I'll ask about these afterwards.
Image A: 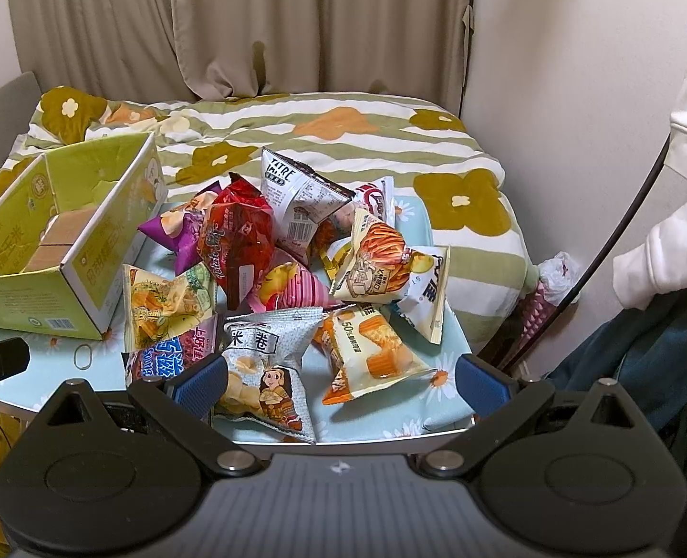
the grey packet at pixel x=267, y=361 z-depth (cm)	28.6
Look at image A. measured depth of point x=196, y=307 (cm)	34.3
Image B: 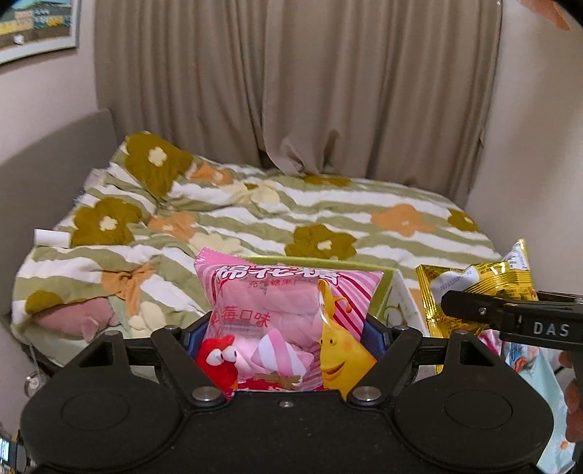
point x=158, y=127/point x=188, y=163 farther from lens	point x=158, y=127
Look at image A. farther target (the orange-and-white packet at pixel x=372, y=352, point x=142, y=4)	point x=142, y=4
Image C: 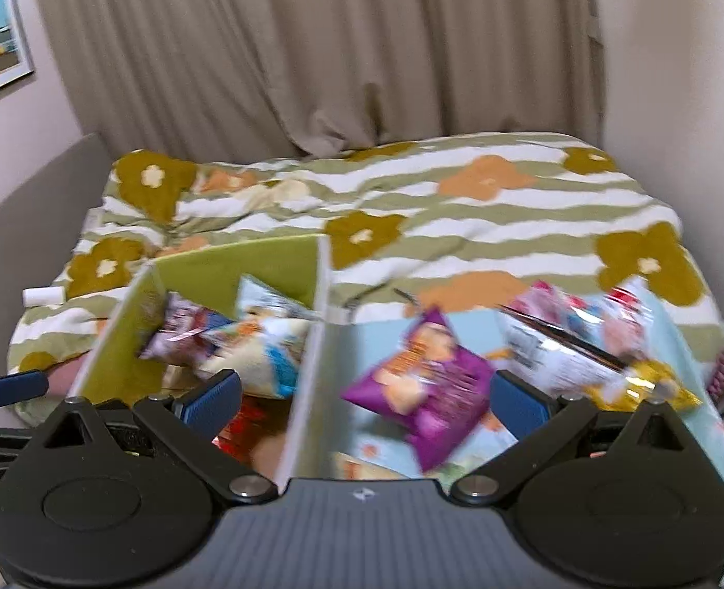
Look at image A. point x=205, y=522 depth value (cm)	4.0
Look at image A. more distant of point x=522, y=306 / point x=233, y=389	point x=522, y=306
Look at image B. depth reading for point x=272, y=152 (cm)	121.5
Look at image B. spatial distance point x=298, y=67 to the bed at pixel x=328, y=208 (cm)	67.2
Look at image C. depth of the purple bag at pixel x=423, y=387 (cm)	32.2
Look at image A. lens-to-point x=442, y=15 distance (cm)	115.2
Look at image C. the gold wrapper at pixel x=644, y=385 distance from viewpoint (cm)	28.1
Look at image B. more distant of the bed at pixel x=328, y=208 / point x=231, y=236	bed at pixel x=328, y=208
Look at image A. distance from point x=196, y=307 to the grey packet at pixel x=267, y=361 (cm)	11.2
